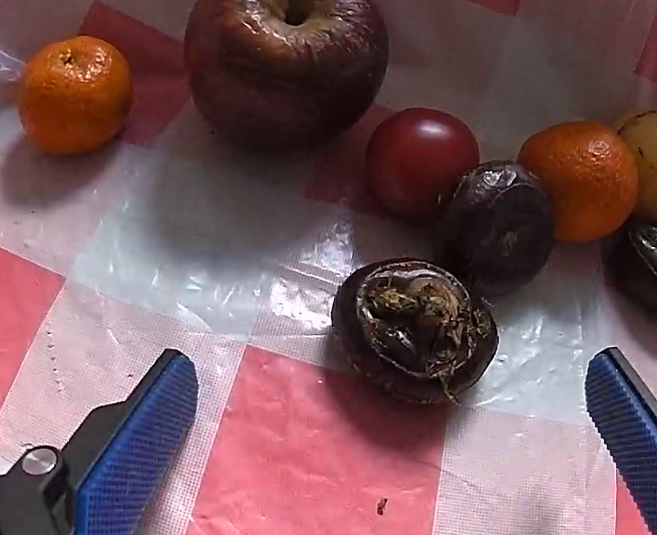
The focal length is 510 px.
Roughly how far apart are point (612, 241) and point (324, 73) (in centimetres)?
12.7

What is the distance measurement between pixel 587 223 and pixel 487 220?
4.6cm

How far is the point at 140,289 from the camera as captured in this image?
0.14m

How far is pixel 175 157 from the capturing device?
169mm

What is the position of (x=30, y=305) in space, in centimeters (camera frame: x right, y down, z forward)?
(-8.7, 1.3, 12.9)

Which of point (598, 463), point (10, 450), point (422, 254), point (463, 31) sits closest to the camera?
point (10, 450)

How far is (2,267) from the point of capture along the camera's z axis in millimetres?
133

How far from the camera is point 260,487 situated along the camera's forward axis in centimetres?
11.4

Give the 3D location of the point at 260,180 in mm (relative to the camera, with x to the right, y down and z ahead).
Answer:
(-24, -29, 169)

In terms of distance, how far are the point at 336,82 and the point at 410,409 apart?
0.308 ft

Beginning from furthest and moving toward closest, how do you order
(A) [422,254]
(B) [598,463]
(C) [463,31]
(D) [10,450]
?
1. (C) [463,31]
2. (A) [422,254]
3. (B) [598,463]
4. (D) [10,450]

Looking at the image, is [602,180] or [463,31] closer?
[602,180]

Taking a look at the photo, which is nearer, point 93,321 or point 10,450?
point 10,450

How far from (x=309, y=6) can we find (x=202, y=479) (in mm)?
134

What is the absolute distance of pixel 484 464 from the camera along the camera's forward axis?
0.12m

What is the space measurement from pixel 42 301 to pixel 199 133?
8.3 centimetres

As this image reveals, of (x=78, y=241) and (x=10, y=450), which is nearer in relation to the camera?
(x=10, y=450)

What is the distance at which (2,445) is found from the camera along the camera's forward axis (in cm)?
10.6

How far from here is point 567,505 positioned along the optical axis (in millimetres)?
120

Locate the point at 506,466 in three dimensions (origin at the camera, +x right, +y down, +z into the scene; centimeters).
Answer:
(4.7, 5.6, 12.6)

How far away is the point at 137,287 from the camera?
0.14 m

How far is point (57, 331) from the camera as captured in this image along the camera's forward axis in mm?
127
